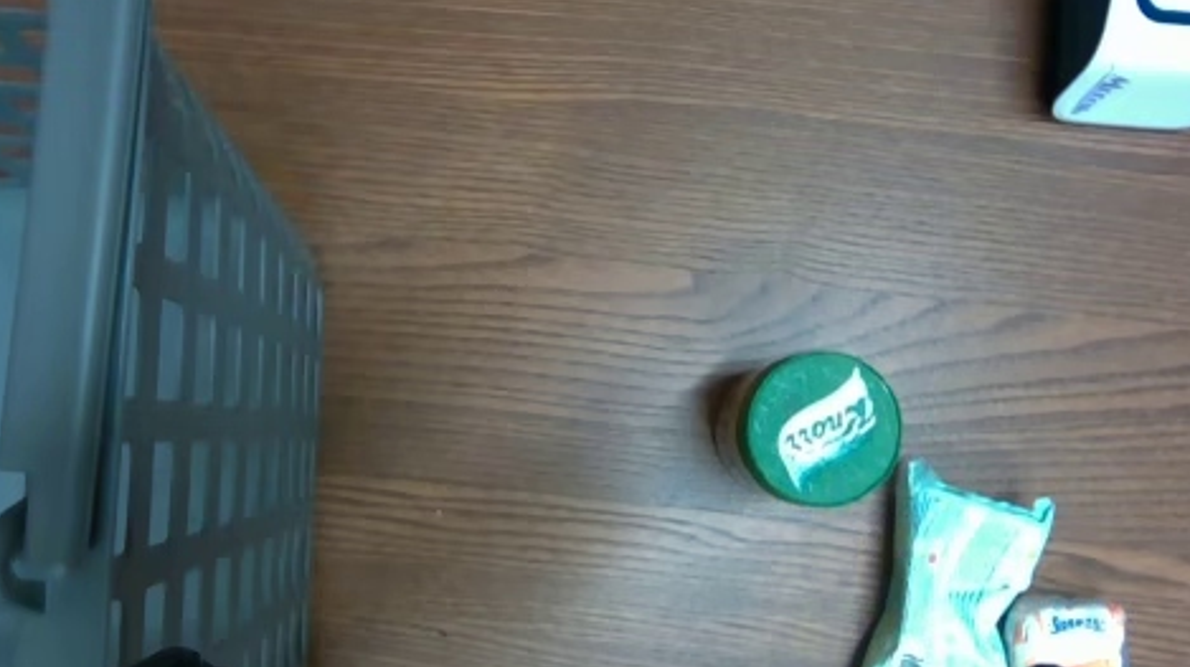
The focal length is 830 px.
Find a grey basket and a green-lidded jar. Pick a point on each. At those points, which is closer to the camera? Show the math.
Grey basket: pixel (59, 292), depth ≈ 14.8 cm
Green-lidded jar: pixel (808, 422), depth ≈ 33.6 cm
Compare the depths: 14.8 < 33.6
Closer: grey basket
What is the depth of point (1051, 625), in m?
0.397
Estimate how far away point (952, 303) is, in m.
0.431
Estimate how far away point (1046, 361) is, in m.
0.431
